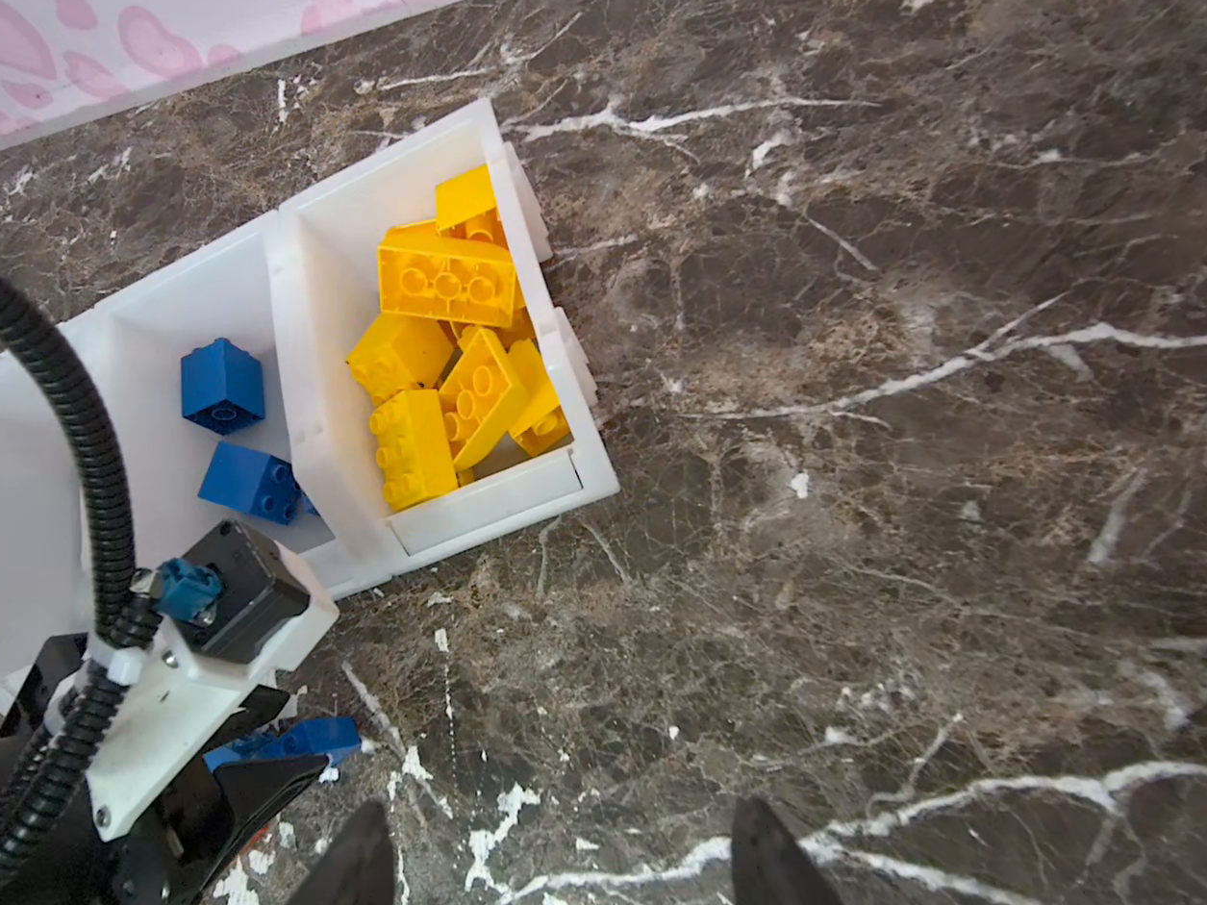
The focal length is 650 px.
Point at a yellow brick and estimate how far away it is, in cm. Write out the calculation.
Position in the image: (404, 424)
Edge pixels: (400, 392), (423, 500)
Apparent size = √((423 - 400)² + (500 - 392)²) = 110 px
True size ≈ 4.8 cm
Distance = focal length · true size / apparent size = 650 · 4.8 / 110 = 28.4 cm
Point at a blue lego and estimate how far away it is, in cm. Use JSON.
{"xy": [225, 391], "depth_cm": 36.8}
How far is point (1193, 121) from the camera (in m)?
0.290
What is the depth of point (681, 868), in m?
0.274
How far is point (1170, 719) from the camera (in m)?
0.239
